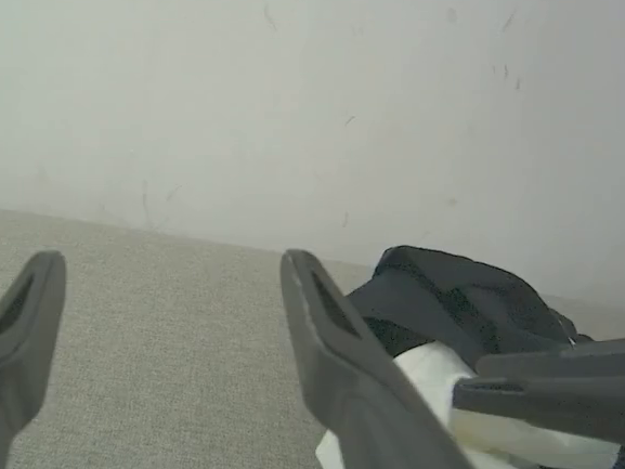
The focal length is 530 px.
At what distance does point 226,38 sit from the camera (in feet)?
1.95

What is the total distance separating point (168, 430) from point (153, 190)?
43.0cm

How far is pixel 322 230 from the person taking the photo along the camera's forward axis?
0.72m

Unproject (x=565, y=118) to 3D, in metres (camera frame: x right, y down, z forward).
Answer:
(0.290, -0.136, 0.683)

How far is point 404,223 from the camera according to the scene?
726 millimetres

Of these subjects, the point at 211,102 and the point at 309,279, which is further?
the point at 211,102

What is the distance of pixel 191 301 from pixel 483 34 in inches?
17.69

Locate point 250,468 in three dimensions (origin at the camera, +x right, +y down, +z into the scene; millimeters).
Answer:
(-32, 121, 284)

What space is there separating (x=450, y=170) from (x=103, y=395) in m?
0.52

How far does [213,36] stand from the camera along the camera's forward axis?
590 millimetres

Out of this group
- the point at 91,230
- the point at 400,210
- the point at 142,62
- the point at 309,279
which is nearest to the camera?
the point at 309,279

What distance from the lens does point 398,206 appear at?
0.71 metres

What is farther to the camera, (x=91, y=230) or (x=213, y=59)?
(x=213, y=59)

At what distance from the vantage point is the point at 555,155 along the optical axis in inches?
27.64

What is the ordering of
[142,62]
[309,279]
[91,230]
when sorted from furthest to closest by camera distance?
[142,62] > [91,230] > [309,279]

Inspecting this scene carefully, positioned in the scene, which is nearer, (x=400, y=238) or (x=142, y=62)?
(x=142, y=62)

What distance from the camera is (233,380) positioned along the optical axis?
1.105ft

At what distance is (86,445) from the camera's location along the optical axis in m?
0.27

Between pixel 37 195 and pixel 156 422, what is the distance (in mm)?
476

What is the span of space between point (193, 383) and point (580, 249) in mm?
603

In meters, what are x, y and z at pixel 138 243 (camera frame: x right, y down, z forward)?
(-0.163, 0.010, 0.489)

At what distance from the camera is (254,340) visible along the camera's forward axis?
0.38 meters

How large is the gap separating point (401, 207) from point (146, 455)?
50.3 centimetres
